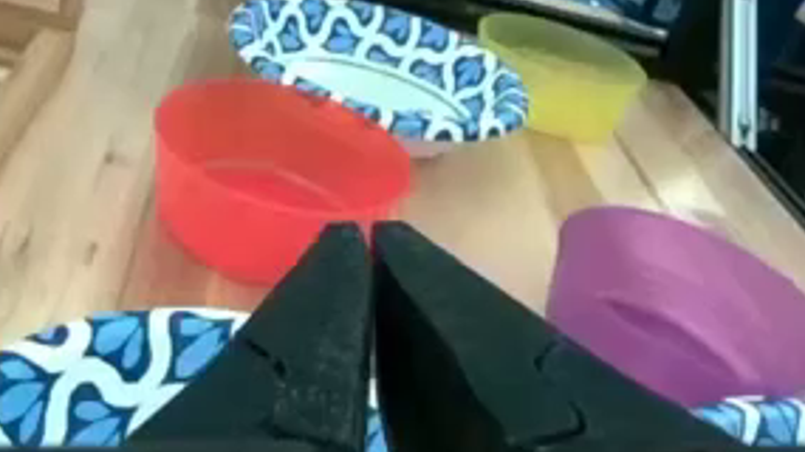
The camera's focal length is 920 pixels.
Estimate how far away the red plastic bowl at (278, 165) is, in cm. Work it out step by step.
Actual span ≈ 11.9 cm
Edges: (156, 182), (408, 182)
Apparent span = 408 - 156 = 252 px
Depth = focal length * actual span / apparent span = 920 * 11.9 / 252 = 43.4 cm
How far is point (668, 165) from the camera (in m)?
0.637
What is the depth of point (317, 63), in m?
0.573
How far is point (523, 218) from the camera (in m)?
0.508
